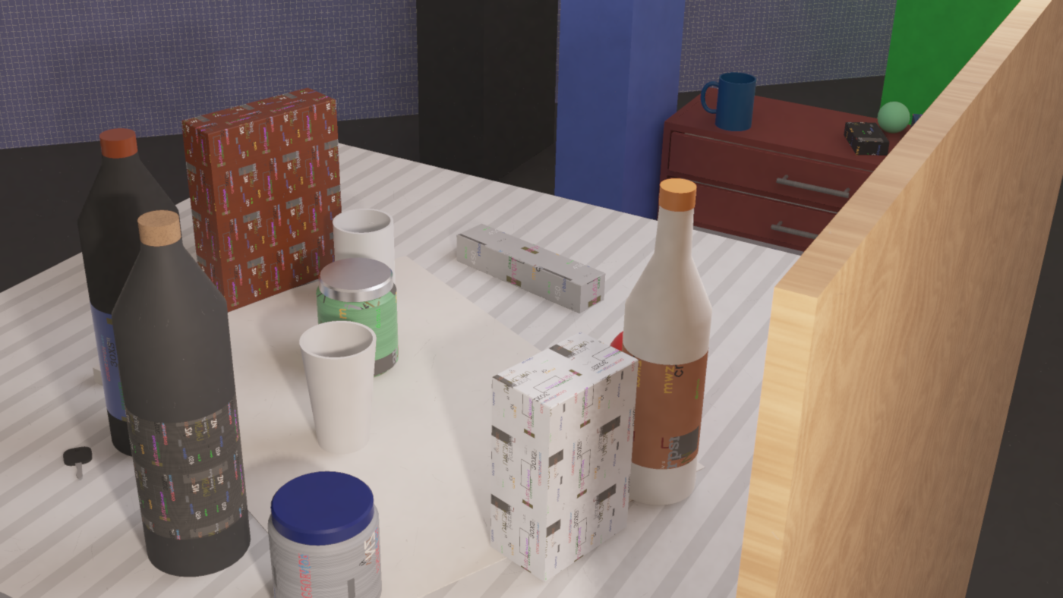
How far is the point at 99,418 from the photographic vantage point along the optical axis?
1306 millimetres

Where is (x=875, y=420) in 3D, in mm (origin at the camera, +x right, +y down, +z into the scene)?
(206, 73, 786)

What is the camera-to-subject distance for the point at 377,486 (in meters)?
1.22

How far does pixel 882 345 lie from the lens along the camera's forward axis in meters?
0.74

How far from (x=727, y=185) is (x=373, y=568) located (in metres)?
1.93

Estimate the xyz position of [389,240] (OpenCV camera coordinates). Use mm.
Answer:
(-160, -65, 1474)

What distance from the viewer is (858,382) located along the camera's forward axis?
70.9 centimetres

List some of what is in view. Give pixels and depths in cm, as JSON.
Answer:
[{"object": "jar", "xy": [325, 538], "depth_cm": 100.4}, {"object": "bottle", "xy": [181, 406], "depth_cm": 102.2}]

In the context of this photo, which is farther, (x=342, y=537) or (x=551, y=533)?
(x=551, y=533)

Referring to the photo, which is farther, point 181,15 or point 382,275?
point 181,15

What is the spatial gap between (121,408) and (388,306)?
0.28 metres

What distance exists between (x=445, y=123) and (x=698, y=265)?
229.4cm

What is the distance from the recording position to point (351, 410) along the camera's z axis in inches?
48.58

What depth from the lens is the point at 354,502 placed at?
103.3cm

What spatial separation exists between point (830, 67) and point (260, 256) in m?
3.67

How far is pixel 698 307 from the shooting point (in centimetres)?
111.8

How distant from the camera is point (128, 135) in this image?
3.726 ft

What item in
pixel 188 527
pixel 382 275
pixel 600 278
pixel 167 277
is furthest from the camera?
pixel 600 278
